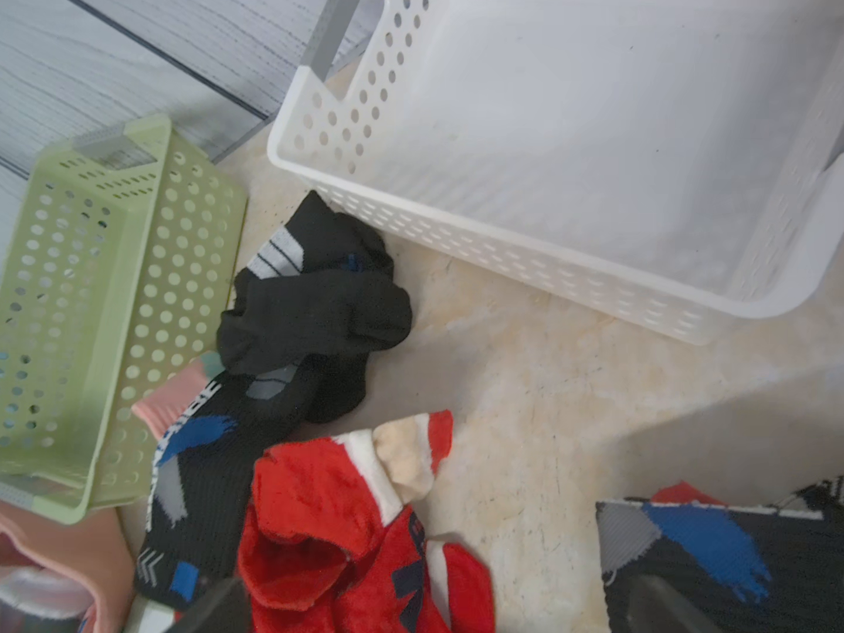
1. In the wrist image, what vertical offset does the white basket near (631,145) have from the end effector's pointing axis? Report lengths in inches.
3.6 inches up.
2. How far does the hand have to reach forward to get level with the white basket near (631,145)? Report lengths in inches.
About 8.6 inches.
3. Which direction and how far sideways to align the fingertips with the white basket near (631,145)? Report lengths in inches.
4.6 inches to the right.
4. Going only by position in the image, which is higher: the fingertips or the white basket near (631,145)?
The white basket near (631,145).
